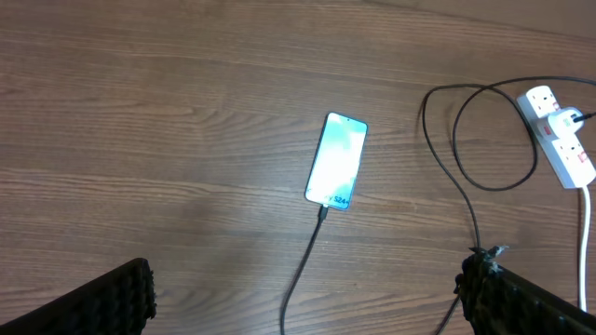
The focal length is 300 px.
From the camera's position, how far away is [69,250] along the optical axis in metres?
0.434

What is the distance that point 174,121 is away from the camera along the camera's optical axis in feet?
1.602

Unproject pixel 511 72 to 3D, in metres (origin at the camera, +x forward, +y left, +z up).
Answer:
(0.614, -0.436, 0.196)

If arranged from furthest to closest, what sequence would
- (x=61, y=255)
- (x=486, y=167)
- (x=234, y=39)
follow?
1. (x=486, y=167)
2. (x=234, y=39)
3. (x=61, y=255)

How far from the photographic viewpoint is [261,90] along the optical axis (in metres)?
0.521

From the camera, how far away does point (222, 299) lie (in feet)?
1.498

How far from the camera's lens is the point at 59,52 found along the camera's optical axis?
0.477 meters

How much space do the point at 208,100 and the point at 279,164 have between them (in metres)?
0.159

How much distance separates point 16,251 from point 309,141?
1.504 feet

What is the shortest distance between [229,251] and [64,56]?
0.407 meters

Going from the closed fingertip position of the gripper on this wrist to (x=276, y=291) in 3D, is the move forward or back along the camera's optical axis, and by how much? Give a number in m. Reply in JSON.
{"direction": "forward", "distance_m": 0.376}

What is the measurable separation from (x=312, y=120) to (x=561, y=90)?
54.0cm

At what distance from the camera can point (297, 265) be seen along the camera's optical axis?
1.582 feet

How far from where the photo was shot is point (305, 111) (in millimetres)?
528

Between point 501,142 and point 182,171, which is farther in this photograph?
point 501,142

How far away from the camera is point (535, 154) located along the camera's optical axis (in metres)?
0.588

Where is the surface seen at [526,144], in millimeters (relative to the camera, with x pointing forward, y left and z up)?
(590, -449, 46)

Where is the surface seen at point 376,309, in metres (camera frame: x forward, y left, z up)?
(0.492, -0.127, -0.231)

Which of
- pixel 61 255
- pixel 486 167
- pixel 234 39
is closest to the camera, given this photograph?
pixel 61 255

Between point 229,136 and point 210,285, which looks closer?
point 210,285

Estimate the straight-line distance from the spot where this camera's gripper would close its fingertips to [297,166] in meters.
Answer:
0.415

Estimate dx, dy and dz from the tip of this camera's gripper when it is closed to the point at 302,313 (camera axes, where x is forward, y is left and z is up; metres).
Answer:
(0.377, -0.006, -0.194)

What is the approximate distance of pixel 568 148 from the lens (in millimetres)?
572

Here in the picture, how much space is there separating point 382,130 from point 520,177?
11.37 inches

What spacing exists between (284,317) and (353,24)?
1.739 feet

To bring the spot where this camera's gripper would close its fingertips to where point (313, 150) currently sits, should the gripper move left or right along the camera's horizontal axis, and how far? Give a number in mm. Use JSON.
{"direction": "right", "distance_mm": 26}

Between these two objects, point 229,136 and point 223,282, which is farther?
point 229,136
